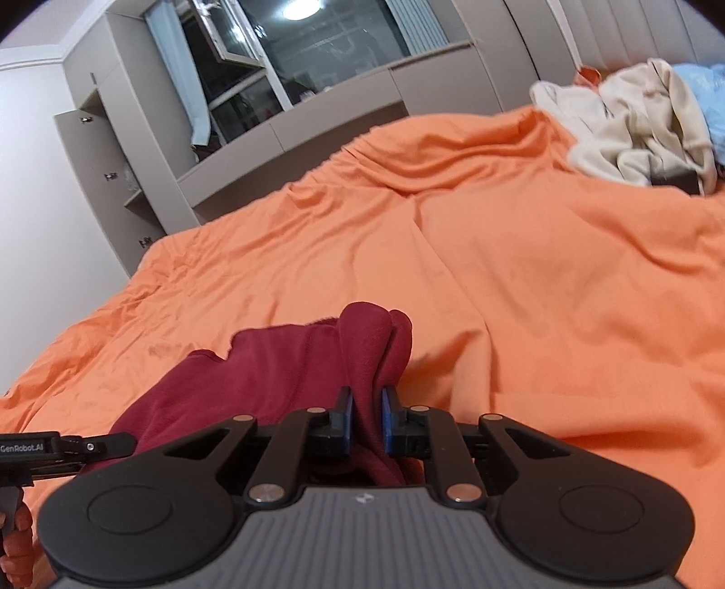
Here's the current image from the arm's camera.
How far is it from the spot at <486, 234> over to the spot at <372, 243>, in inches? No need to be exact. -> My estimate is 9 inches.
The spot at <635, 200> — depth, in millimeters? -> The depth is 231 millimeters.
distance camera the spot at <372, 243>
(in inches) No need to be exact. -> That's 20 inches.
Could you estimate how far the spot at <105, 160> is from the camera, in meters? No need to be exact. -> Depth: 1.64 meters.
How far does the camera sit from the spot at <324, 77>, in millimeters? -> That's 2085 millimeters.
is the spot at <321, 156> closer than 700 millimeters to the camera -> nope
